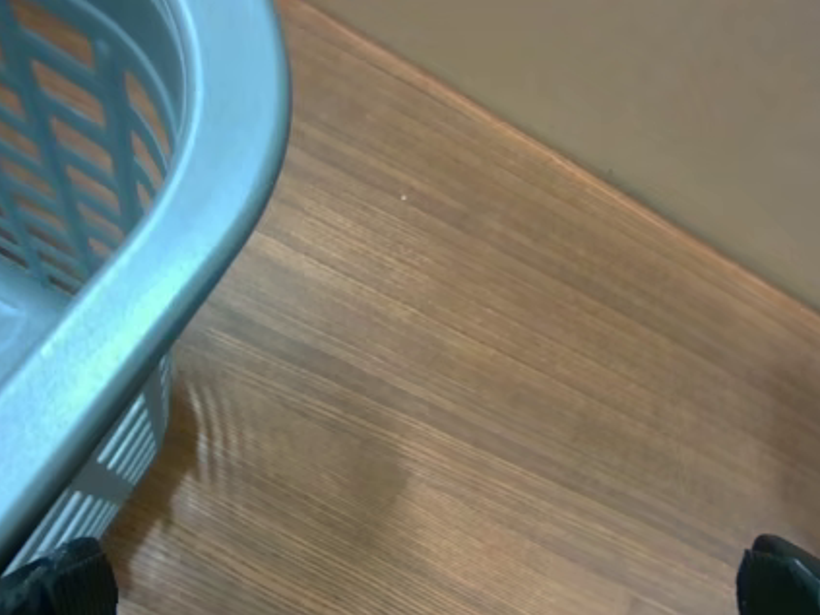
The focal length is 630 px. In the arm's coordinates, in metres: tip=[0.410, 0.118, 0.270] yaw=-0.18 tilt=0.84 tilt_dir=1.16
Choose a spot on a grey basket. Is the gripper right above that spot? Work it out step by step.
Grey basket: at (33, 204)
Going straight down, the gripper lands at: (300, 577)
Offset right in the image ≈ -0.133 m
Offset up in the image ≈ 0.149 m
Image right, in the arm's axes = (cos(yaw), sin(yaw)) = (cos(-0.18), sin(-0.18)) = (0.984, -0.179)
Image up, in the arm's axes = (-sin(yaw), cos(yaw)) = (0.179, 0.984)
Move = offset right × image right + offset up × image up = -0.133 × (0.984, -0.179) + 0.149 × (0.179, 0.984) = (-0.104, 0.170) m
Target = tip + move = (0.410, 0.118) + (-0.104, 0.170) = (0.306, 0.288) m
Length of the move = √((-0.104)² + 0.170²) = 0.199 m
Lined up (within 0.02 m)? 0.199 ≥ 0.02, so no
